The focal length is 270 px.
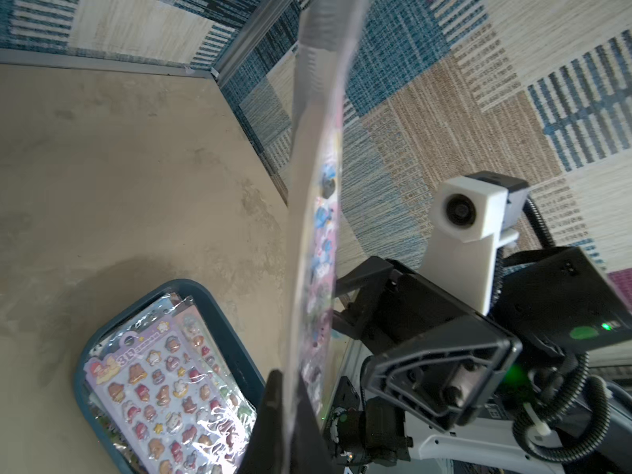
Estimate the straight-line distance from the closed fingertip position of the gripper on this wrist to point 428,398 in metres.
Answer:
0.11

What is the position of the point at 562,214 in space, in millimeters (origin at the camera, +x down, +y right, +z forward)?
(-40, 454, 550)

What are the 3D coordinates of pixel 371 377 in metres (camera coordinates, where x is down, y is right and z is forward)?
(0.069, 0.028, 0.146)

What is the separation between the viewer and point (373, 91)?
0.57 m

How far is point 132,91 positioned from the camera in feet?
1.36

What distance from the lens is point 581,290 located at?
20.3cm

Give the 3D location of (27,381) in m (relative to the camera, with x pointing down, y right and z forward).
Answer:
(0.128, -0.272, 0.222)

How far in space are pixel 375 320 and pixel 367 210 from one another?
0.47 m

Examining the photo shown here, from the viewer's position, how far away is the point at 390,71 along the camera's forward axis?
0.55m

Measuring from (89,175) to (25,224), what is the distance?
0.09 metres

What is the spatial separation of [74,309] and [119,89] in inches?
13.19

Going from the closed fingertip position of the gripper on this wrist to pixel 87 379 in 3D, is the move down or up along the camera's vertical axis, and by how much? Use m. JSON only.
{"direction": "down", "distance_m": 0.079}

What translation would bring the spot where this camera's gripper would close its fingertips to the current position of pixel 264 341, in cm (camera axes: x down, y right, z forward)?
(12.6, -8.3, 37.5)

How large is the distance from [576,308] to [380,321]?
0.13 meters

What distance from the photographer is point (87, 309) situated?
27.6cm

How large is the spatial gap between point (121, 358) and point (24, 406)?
81 millimetres

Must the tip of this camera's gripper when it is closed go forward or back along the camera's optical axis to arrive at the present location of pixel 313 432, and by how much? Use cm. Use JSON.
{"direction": "back", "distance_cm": 2.9}

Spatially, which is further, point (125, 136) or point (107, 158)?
point (125, 136)

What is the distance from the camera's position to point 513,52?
480 mm

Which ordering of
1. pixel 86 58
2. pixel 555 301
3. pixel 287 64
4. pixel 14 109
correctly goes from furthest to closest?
pixel 287 64, pixel 86 58, pixel 14 109, pixel 555 301

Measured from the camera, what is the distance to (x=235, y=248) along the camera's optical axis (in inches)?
19.16

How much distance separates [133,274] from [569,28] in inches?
28.76

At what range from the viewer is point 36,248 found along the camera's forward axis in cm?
25.5

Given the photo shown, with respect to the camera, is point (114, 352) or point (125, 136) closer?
point (114, 352)

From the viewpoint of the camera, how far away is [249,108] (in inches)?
26.29

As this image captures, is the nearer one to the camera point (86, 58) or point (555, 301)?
point (555, 301)

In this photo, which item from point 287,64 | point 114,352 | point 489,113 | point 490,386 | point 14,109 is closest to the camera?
point 490,386
